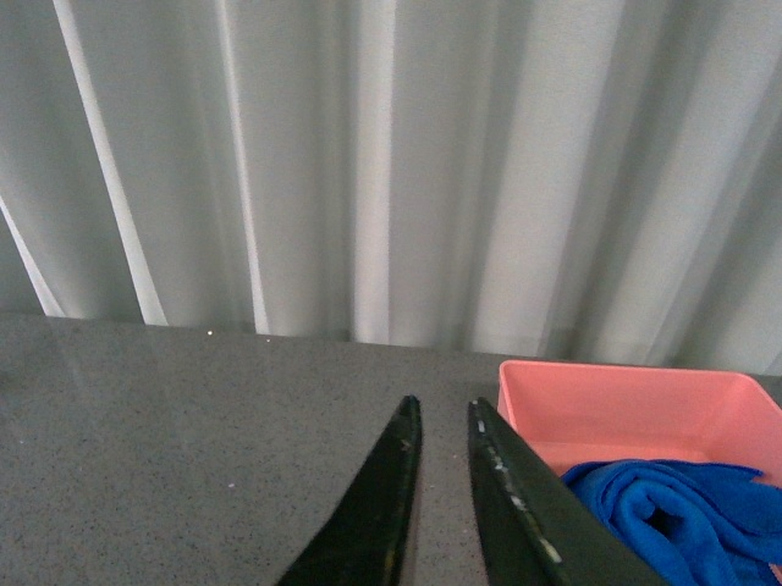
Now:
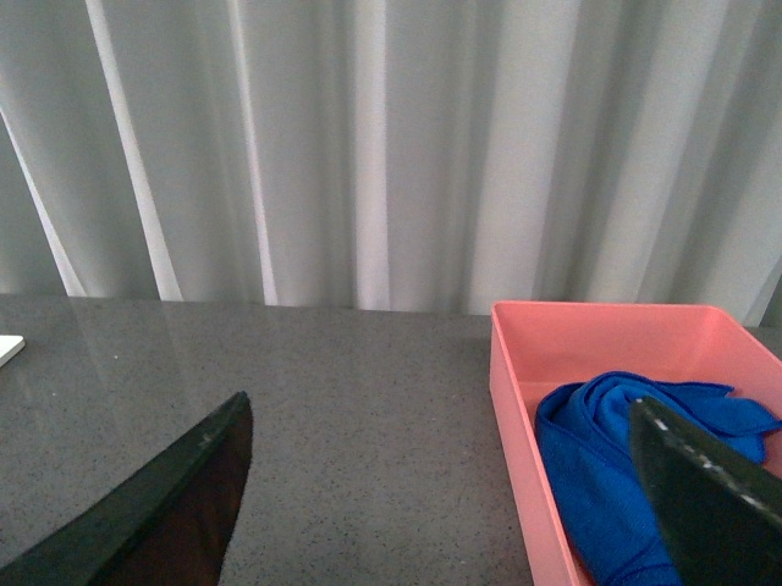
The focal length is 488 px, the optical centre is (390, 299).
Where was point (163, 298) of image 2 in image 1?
[146, 320]
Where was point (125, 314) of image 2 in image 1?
[104, 340]
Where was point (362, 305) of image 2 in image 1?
[359, 336]
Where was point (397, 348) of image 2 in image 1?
[395, 393]
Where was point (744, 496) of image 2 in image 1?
on the gripper
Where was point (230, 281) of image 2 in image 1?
[218, 304]
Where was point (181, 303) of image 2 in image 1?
[165, 328]
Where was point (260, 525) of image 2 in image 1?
out of view
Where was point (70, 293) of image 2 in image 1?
[47, 312]
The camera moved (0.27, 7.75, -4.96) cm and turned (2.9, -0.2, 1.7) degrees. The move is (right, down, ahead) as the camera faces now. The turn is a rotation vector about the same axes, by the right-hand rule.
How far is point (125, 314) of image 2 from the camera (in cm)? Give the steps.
Same point in image 1: (104, 340)
Lens distortion: small
Corrected for the turn = (104, 340) rotated by (-2.9, 0.2, -1.7) degrees = (106, 373)
Parallax in y = 373 - 314 = 59 px
Pixels from centre = 373 - 299 = 74 px
Depth = (focal length × move down - pixels from centre × move ahead) / parallax = (488 × 7.75 - 74 × (-4.96)) / 59 = (3782 - (-367.04)) / 59 = 4149.04 / 59 = 70.3 cm
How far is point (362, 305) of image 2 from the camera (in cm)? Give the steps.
Same point in image 1: (359, 336)
Lens distortion: small
Corrected for the turn = (359, 336) rotated by (-2.9, 0.2, -1.7) degrees = (362, 362)
Parallax in y = 362 - 305 = 57 px
Pixels from centre = 362 - 299 = 63 px
Depth = (focal length × move down - pixels from centre × move ahead) / parallax = (488 × 7.75 - 63 × (-4.96)) / 57 = (3782 - (-312.48)) / 57 = 4094.48 / 57 = 71.8 cm
